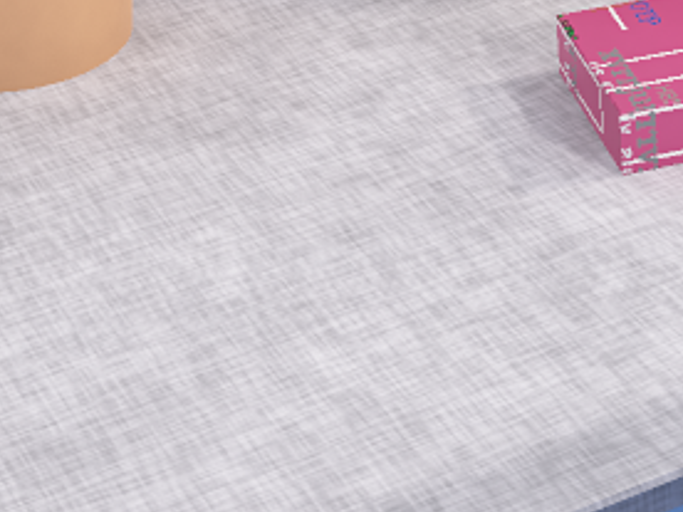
Prompt: How much farther into the scene does pixel 1,68 lie than pixel 590,241?
Options: 71.9 cm | 15.0 cm | 6.8 cm | 32.8 cm
Response: 15.0 cm

Prompt: Which of these two is further from the camera: the box at 664,80, pixel 142,463?
Options: the box at 664,80 | pixel 142,463
Response: the box at 664,80

Prompt: I'd like the distance from the camera to pixel 45,21.
Options: 36.3 cm | 178.1 cm | 104.8 cm | 61.7 cm
Response: 104.8 cm

Prompt: Is pixel 268,149 out past 200 cm from the camera?
Options: Yes | No
Response: No

Prompt: Estimate the camera's range to pixel 258,72.
Options: 106.0 cm | 57.2 cm
Response: 106.0 cm

Prompt: I want to know how far pixel 493,453 is from the camera.
Options: 36.7 cm | 175.0 cm | 80.2 cm
Response: 80.2 cm

